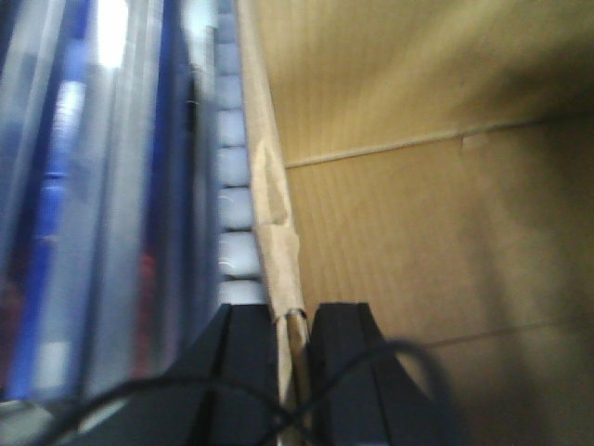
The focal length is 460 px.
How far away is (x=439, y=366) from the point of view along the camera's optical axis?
283 millimetres

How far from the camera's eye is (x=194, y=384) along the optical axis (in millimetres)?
78

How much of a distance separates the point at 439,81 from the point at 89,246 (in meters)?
0.253

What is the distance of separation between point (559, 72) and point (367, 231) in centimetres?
16.2

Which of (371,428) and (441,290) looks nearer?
(371,428)

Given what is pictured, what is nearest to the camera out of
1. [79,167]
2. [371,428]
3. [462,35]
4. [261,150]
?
[371,428]

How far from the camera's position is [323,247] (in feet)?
1.036

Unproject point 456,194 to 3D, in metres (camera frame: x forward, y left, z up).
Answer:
(0.335, -0.124, 0.006)

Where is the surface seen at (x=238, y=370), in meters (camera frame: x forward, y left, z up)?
(0.090, 0.009, -0.032)

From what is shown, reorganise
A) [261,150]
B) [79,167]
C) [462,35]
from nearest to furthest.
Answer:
[261,150]
[462,35]
[79,167]

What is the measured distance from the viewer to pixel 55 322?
11.13 inches

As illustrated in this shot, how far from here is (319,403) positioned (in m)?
0.079

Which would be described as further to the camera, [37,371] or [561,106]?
[561,106]

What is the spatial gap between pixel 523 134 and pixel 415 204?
0.107m

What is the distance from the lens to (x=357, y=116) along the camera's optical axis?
30.9cm

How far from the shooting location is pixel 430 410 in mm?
78

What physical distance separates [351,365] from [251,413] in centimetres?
2.1

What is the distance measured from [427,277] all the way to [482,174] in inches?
3.69

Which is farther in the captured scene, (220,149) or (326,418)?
(220,149)

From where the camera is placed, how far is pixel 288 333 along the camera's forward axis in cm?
10.4

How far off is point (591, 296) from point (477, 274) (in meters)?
0.073

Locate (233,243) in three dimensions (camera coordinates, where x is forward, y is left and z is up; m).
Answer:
(0.329, 0.037, -0.029)

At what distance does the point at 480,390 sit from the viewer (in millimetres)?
280
